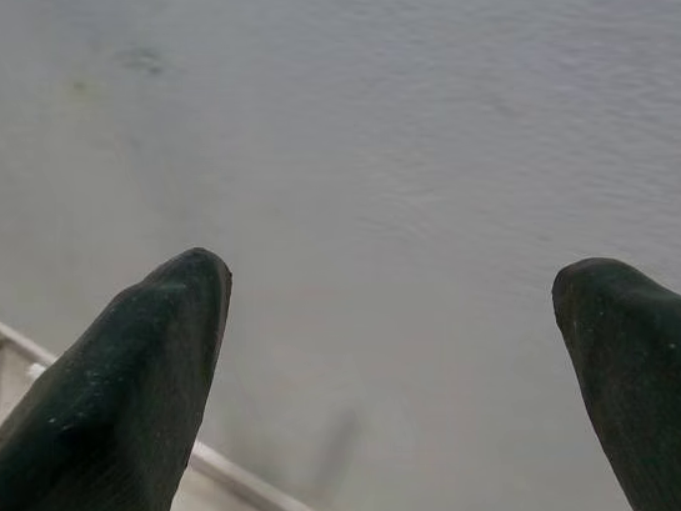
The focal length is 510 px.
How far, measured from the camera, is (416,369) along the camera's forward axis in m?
0.29

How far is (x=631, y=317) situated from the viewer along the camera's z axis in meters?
0.07

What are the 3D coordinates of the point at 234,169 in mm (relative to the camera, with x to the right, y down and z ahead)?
(-57, -47, 271)

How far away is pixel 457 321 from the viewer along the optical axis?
252mm

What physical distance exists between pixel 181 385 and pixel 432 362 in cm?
22.4

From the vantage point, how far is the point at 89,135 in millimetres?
323

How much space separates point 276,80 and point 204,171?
8.8cm

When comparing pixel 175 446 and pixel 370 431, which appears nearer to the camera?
pixel 175 446

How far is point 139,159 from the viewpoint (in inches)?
12.23

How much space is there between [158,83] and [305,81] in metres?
0.09

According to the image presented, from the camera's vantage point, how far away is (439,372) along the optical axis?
28.4 centimetres

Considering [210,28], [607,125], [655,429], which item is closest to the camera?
[655,429]

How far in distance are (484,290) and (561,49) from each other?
112mm

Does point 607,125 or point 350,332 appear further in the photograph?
point 350,332

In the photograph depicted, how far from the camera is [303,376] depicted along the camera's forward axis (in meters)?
0.37

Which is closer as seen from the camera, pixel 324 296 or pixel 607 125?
pixel 607 125

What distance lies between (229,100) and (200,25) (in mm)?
35

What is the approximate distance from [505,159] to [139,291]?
0.15m

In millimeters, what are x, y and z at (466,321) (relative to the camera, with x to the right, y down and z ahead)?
(63, 33, 249)

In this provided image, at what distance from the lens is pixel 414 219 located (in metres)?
0.23

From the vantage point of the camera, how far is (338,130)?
220mm

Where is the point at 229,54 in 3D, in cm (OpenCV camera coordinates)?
(-4.9, -9.0, 22.3)

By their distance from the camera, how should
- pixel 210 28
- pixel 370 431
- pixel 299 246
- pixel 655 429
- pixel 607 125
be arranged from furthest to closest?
1. pixel 370 431
2. pixel 299 246
3. pixel 210 28
4. pixel 607 125
5. pixel 655 429
